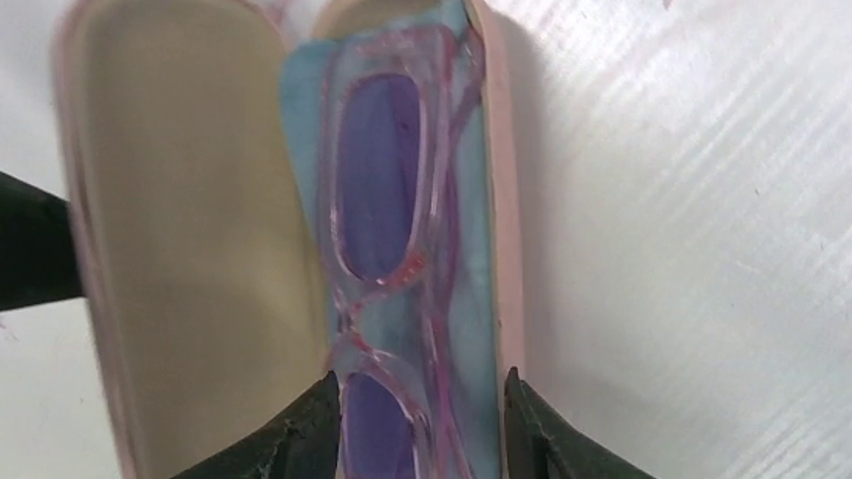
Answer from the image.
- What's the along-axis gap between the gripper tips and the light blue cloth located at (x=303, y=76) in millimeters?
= 70
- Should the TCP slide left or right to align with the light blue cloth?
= left
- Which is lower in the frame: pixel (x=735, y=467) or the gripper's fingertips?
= pixel (x=735, y=467)
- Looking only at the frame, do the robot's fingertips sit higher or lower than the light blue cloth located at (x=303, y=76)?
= lower
